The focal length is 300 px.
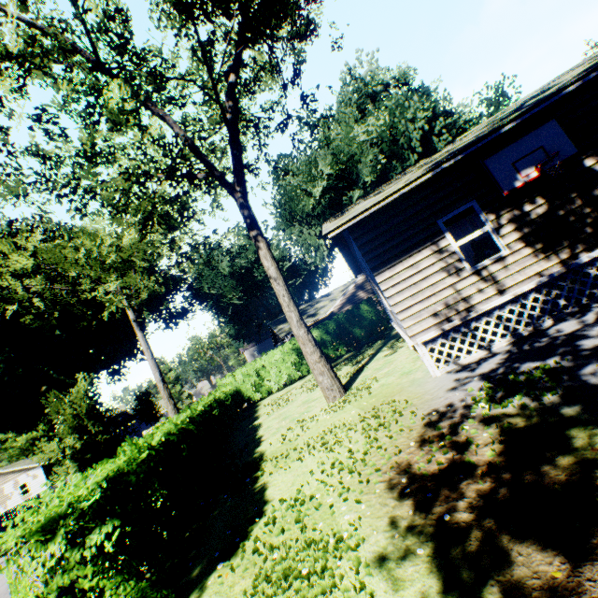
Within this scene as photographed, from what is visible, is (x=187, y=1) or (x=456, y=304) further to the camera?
(x=187, y=1)

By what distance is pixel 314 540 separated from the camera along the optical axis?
4.04m

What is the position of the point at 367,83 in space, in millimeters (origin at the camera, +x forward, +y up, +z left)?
(33688, 24266, -7738)

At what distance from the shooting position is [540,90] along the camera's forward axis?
9.99 m

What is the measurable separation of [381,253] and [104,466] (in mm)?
7406

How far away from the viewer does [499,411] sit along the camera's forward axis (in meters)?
4.79

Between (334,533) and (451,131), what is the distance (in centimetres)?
3196

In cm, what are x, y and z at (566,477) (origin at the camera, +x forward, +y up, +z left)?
(303, -181, -271)

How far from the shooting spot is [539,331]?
7.16 metres

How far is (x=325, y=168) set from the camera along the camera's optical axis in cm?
2675

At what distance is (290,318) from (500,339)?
6.70 meters

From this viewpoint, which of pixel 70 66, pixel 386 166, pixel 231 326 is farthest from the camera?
pixel 231 326

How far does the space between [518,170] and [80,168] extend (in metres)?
15.8

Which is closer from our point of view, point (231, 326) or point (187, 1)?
point (187, 1)

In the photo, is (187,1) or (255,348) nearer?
(187,1)

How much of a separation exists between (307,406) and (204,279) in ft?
139

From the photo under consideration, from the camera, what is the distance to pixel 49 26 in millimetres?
10789

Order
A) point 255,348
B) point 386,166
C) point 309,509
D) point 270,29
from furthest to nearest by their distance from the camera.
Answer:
1. point 255,348
2. point 386,166
3. point 270,29
4. point 309,509

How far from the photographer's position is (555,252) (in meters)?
7.23

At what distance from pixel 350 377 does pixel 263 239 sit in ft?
23.8

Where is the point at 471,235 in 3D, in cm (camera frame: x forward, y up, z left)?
(767, 162, -442)

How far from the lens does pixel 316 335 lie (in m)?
23.3

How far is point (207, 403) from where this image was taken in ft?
41.8
